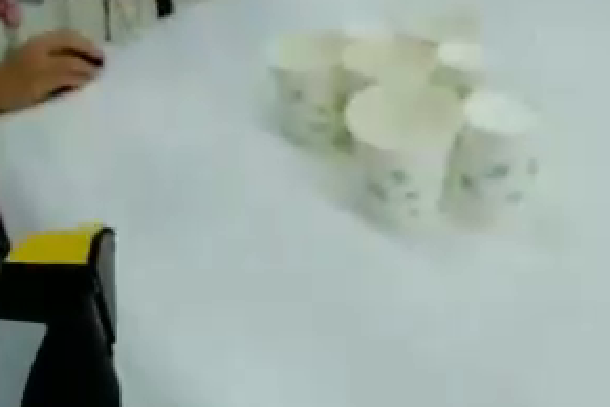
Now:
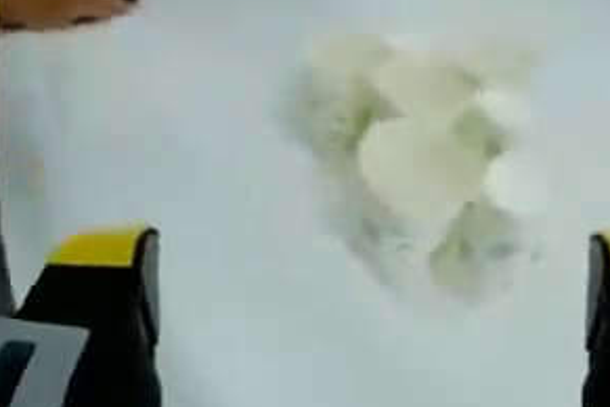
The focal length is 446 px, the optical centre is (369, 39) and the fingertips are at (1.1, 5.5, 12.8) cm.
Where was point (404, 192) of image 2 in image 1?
[397, 138]
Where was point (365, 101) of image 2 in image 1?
[340, 87]
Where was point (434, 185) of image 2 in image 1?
[423, 128]
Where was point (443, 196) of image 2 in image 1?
[434, 135]
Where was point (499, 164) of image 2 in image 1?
[475, 101]
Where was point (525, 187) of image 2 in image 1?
[506, 111]
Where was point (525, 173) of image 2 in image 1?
[500, 100]
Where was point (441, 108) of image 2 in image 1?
[410, 69]
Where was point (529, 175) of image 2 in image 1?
[504, 100]
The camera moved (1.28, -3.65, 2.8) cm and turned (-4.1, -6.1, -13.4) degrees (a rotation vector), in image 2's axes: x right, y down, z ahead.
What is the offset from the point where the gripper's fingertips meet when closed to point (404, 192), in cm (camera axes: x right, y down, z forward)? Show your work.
In image 1: (397, 138)
Lens distortion: small
With the camera's turn undone = (397, 138) rotated by (4.1, 6.1, 13.4) degrees = (424, 115)
Disparity in y = 115 − 192 = -77 px
Pixels from centre = 115 − 39 = 76 px
Depth = (focal length × move down − pixels from centre × move ahead) / disparity = (446 × (-3.65) − 76 × 2.8) / (-77) = (-1627.9 − 212.8) / (-77) = -1840.7 / (-77) = 23.9 cm
Right of the camera ≈ 2.0 cm
Down from the camera ≈ 8.6 cm
From the fingertips = (right, down, depth) − fingertips = (2.0, 8.6, 23.9) − (1.1, 5.5, 12.8) = (0.9, 3.1, 11.1) cm
Is that point where the fingertips would close? no
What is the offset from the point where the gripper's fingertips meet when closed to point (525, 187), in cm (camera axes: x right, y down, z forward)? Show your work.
In image 1: (506, 111)
Lens distortion: too large to triangulate
Estimated depth ≈ 23.5 cm
Right of the camera ≈ 8.9 cm
Down from the camera ≈ 8.5 cm
From the fingertips = (right, down, depth) − fingertips = (8.9, 8.5, 23.5) − (1.1, 5.5, 12.8) = (7.8, 3.0, 10.7) cm
Is that point where the fingertips would close? no
